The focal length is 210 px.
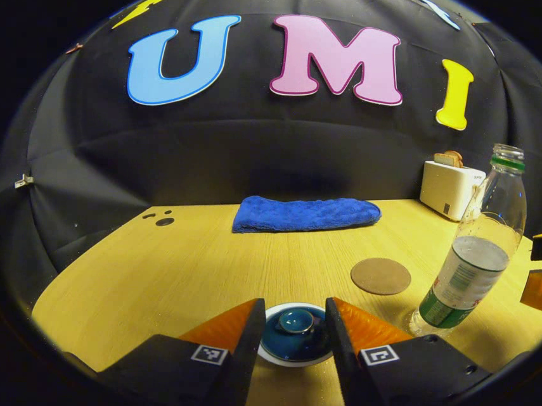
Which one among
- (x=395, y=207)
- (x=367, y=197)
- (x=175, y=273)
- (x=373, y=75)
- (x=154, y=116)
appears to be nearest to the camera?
(x=175, y=273)

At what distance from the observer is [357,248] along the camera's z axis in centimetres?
33.8

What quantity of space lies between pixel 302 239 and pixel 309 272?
0.115m

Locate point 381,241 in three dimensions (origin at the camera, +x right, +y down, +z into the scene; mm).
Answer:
(216, 86, 348)

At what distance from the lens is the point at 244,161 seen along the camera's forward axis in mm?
520

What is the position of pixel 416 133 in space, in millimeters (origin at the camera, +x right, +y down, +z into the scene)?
(404, -232, 436)

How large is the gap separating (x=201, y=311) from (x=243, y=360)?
18.1 cm

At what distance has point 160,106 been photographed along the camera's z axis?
1.401 ft

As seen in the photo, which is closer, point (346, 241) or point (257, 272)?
point (257, 272)

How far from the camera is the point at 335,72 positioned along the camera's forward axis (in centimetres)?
37.6

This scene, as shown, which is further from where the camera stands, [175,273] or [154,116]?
[154,116]

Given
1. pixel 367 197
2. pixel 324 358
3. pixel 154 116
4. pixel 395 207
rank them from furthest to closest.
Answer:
pixel 367 197
pixel 395 207
pixel 154 116
pixel 324 358

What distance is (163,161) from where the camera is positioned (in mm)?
521

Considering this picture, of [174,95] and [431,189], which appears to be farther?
[431,189]

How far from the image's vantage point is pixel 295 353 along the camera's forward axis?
10.2 centimetres

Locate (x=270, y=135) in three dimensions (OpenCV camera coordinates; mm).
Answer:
(-4, -190, 480)

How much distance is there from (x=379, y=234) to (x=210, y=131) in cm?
48.8

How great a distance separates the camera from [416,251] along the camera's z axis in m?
0.290

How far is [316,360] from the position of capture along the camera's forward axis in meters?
0.096

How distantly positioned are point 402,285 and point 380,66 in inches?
22.07

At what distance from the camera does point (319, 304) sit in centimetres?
21.5

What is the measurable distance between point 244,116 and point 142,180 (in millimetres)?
391

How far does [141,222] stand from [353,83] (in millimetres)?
719
